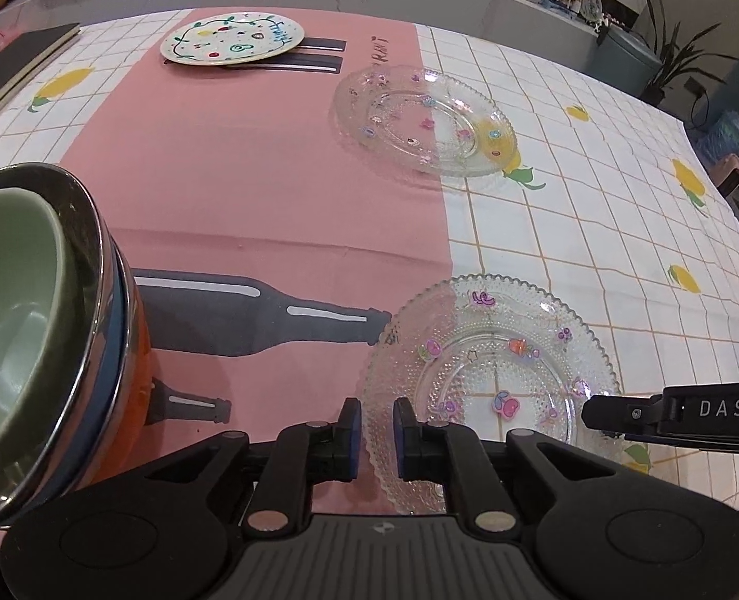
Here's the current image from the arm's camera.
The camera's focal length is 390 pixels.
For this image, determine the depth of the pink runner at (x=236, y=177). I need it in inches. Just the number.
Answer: 8.8
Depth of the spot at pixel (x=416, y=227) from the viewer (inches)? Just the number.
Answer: 9.0
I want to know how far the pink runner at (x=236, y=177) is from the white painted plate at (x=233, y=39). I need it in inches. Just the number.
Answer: 8.1
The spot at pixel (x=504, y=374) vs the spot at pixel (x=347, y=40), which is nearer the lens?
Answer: spot at pixel (x=504, y=374)
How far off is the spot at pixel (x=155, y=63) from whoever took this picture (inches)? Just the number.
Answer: 11.1
